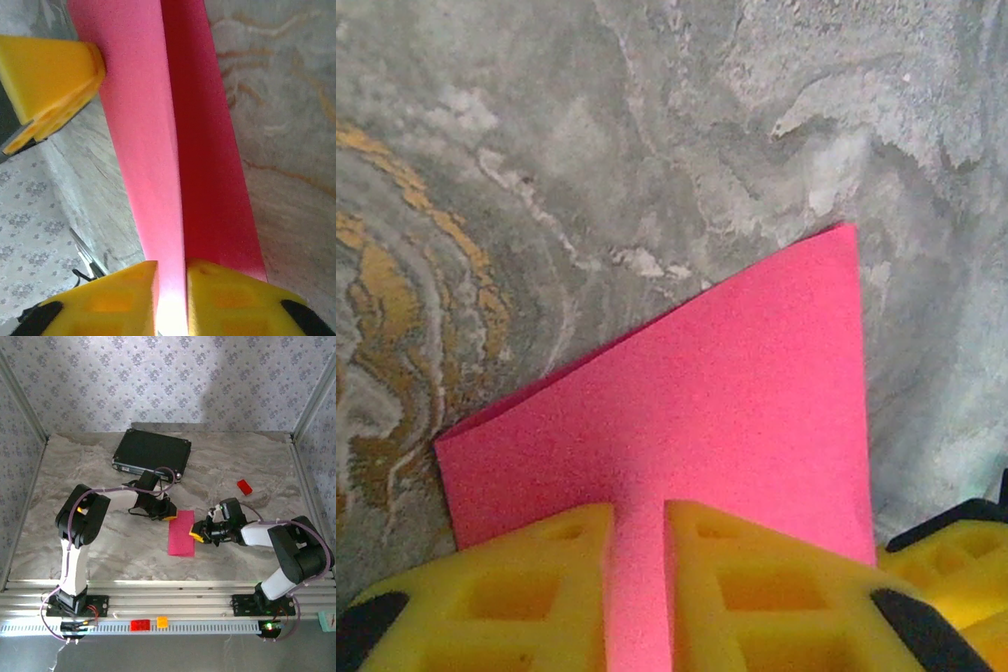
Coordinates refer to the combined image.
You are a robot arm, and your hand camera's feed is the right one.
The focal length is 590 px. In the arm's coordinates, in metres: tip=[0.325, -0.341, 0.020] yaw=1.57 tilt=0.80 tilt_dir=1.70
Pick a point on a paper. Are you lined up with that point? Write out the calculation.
Paper: at (741, 388)
Spot straight below the gripper: (622, 526)
Gap right in the picture ≈ 0.031 m
Gap up in the picture ≈ 0.014 m
Picture right, in the arm's axes = (cos(yaw), sin(yaw)) = (cos(1.57), sin(1.57)) = (0.001, 1.000)
Picture up, in the arm's axes = (-sin(yaw), cos(yaw)) = (-1.000, 0.001)
Move = gap right × picture right + gap up × picture up = 0.031 × (0.001, 1.000) + 0.014 × (-1.000, 0.001) = (-0.014, 0.031) m
Target = tip + move = (0.325, -0.341) + (-0.014, 0.031) = (0.311, -0.310) m
Distance to move = √((-0.014)² + 0.031²) = 0.034 m
Lined up (within 0.02 m)? 0.034 ≥ 0.02, so no
